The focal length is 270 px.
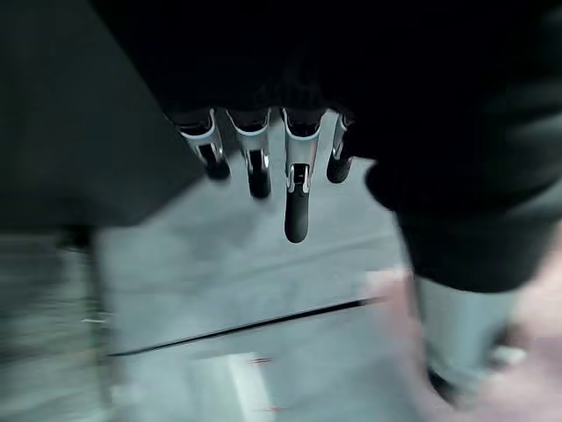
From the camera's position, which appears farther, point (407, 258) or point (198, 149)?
point (407, 258)

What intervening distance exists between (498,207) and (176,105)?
0.089 metres

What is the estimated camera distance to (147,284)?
522 mm

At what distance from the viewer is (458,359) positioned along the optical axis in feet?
0.342

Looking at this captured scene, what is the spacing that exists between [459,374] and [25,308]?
723 millimetres

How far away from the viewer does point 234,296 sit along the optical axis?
0.391 m

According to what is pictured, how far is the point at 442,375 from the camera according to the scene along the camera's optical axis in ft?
0.381

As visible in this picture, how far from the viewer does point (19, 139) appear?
0.904ft

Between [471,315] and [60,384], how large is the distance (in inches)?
28.86

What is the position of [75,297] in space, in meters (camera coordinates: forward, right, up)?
(0.602, -0.463, -0.154)

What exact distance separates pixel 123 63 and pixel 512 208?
10.31 inches

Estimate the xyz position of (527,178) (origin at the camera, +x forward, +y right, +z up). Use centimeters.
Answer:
(5.9, 5.1, 1.0)

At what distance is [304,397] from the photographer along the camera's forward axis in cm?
32.1

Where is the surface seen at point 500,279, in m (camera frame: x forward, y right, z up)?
(0.078, 0.060, -0.015)

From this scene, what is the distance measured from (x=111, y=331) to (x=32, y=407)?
0.560ft

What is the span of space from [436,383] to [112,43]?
0.284 m

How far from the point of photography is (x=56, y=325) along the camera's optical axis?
563 mm

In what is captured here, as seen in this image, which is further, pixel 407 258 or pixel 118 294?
pixel 118 294

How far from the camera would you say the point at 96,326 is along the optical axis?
24.08 inches

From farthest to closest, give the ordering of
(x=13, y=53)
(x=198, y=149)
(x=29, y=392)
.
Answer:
(x=29, y=392)
(x=13, y=53)
(x=198, y=149)

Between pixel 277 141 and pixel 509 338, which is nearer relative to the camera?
pixel 509 338

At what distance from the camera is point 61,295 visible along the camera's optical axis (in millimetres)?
585

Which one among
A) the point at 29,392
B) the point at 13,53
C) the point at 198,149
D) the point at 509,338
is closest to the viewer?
the point at 509,338
